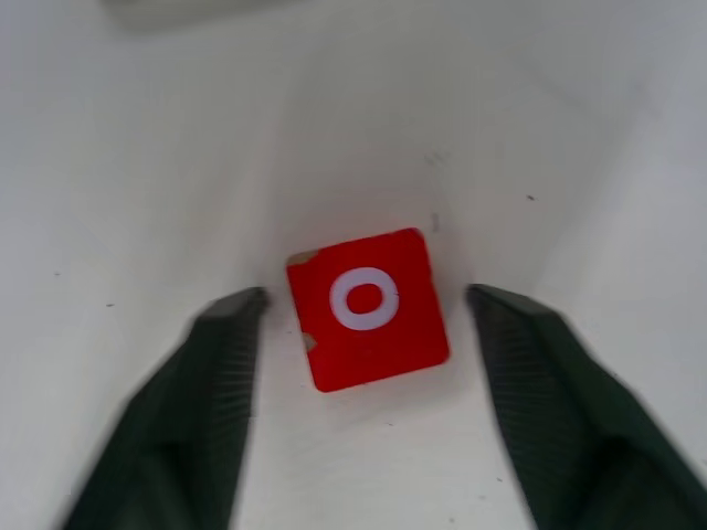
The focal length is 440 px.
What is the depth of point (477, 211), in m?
0.107
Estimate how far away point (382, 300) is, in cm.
9.9
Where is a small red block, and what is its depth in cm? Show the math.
Pixel: (371, 325)
Edges: (351, 241), (385, 377)
Apparent size = √((385 - 351)² + (377 - 241)²) = 140 px
Real size ≈ 3.2 cm
Depth = focal length × real size / apparent size = 440 × 3.2 / 140 = 10.1 cm
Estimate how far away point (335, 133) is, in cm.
10.5
